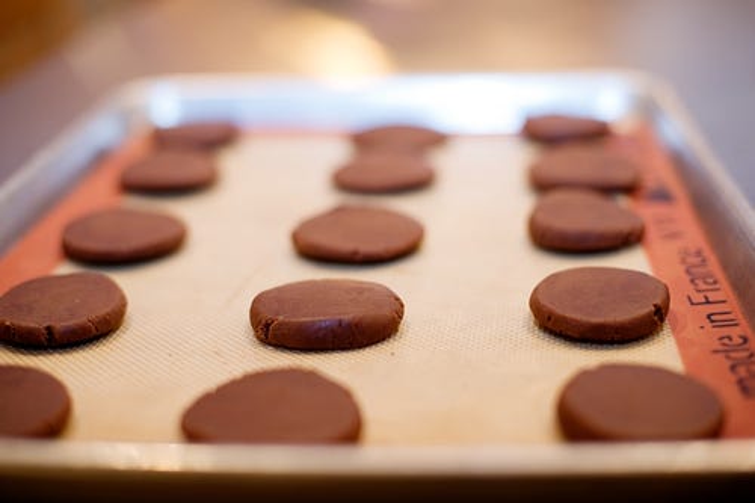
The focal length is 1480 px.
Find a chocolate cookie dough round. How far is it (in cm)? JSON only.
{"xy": [275, 411], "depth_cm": 43.6}
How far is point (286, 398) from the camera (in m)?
0.443
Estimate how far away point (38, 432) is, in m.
0.437
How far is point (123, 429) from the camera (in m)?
0.455
